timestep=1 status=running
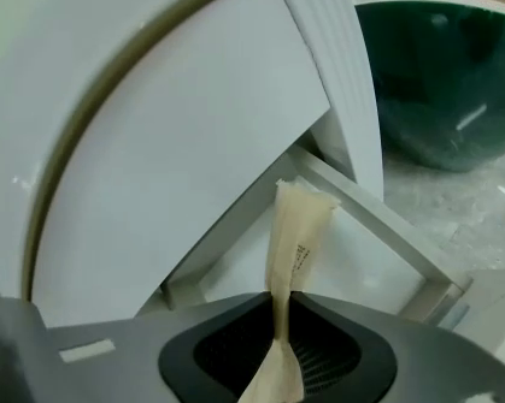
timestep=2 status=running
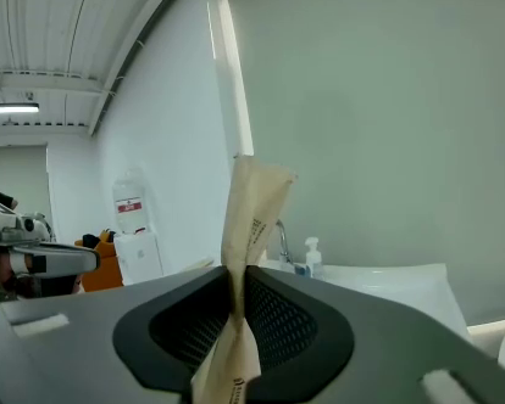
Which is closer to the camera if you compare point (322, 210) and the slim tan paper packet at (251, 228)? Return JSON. {"value": "slim tan paper packet at (251, 228)"}
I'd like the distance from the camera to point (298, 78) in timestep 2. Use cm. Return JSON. {"value_cm": 71.5}
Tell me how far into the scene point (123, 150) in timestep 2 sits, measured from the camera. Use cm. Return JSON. {"value_cm": 174.9}
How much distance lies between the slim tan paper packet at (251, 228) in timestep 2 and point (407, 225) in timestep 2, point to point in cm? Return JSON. {"value_cm": 74.6}
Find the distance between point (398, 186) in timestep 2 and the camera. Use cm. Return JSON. {"value_cm": 58.3}
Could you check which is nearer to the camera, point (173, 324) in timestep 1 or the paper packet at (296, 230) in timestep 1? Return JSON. {"value": "point (173, 324) in timestep 1"}
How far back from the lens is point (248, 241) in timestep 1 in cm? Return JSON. {"value_cm": 24.0}
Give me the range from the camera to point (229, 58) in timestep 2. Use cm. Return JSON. {"value_cm": 85.5}
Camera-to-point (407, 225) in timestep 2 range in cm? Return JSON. {"value_cm": 58.2}
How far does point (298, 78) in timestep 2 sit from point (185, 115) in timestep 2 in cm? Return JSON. {"value_cm": 65.3}
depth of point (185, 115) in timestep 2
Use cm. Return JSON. {"value_cm": 95.9}
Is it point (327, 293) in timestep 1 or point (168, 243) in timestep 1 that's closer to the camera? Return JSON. {"value": "point (168, 243) in timestep 1"}
